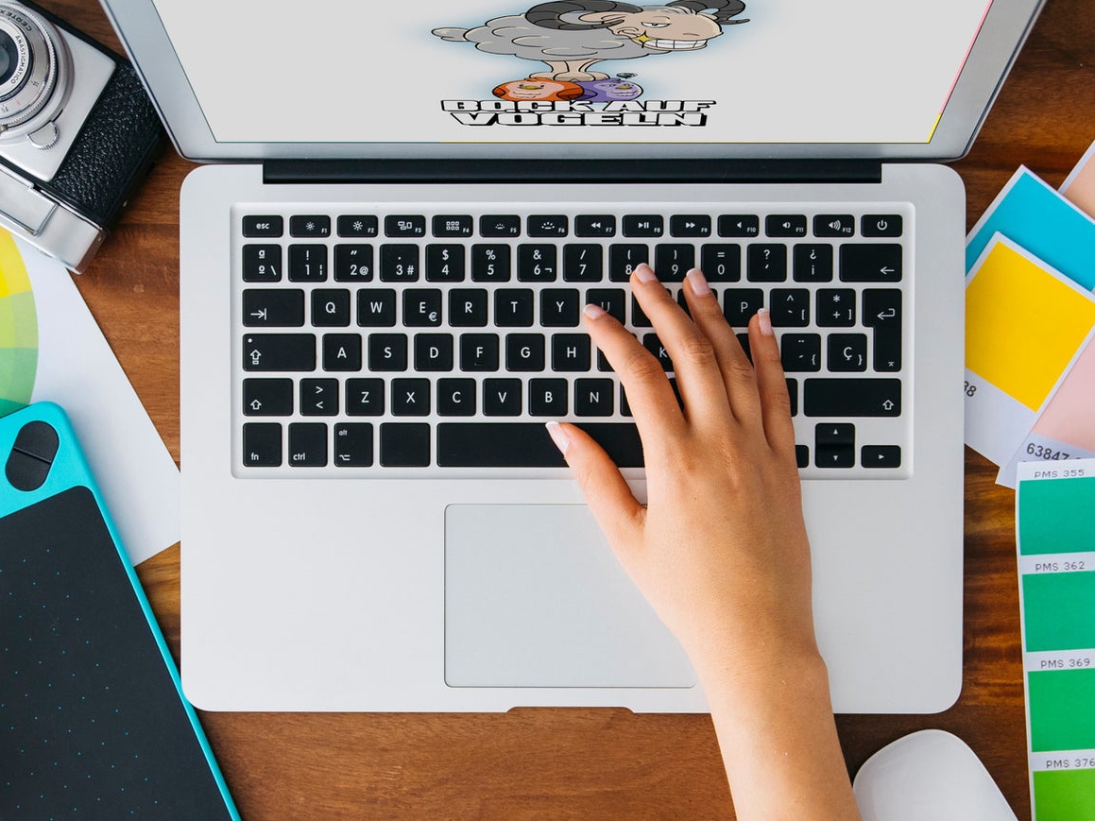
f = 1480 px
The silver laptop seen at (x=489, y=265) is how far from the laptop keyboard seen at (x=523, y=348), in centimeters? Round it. About 4 centimeters apart.
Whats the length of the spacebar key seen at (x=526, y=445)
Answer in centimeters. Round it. close to 8 centimeters
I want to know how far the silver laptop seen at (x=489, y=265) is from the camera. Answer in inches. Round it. Depth: 23 inches.
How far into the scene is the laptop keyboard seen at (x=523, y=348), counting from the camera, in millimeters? 589 millimeters or so.
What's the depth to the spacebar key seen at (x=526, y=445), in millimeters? About 591 millimeters.
